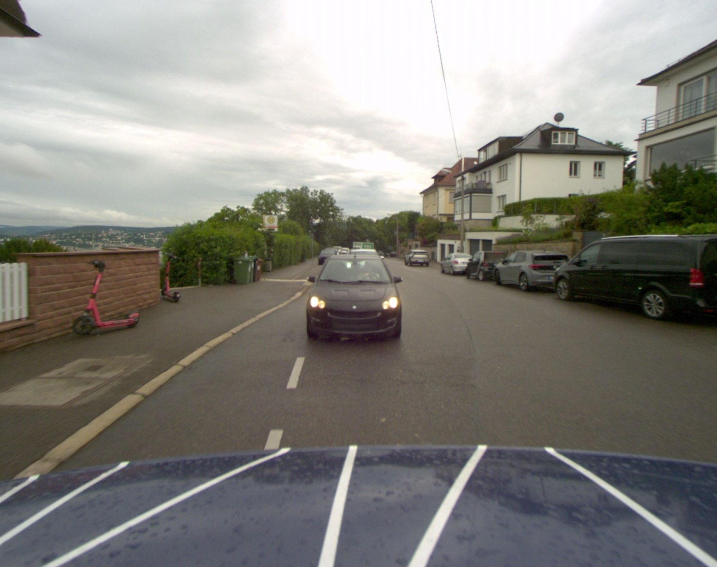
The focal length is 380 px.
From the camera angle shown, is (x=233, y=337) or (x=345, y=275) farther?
(x=345, y=275)

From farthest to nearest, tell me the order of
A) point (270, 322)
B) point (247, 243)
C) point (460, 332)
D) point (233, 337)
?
point (247, 243)
point (270, 322)
point (460, 332)
point (233, 337)

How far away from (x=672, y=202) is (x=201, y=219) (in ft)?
199

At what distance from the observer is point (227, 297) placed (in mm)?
11749

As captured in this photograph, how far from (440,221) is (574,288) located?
4100cm

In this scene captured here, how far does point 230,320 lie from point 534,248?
19.3 metres

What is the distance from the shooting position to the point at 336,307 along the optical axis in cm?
650

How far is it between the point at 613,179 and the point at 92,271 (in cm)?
4385

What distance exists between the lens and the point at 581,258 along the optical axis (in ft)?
36.4

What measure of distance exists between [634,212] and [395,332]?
44.5ft

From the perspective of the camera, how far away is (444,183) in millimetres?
60852

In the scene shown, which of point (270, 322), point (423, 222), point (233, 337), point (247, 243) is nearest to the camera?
point (233, 337)

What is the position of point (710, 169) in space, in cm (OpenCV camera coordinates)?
(1571, -511, 1688)

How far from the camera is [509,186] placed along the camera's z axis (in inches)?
1510

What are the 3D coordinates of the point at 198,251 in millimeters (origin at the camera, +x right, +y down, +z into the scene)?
(-5697, -1140, 13473)

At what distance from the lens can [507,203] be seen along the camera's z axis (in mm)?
39446

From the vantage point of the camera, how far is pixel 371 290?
6.85m

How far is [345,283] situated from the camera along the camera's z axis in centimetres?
837

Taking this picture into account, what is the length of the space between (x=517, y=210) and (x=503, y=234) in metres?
4.85

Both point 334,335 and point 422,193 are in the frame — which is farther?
point 422,193

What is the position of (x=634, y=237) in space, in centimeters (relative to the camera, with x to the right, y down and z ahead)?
(1119, -189, 1552)

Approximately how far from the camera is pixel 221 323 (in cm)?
841
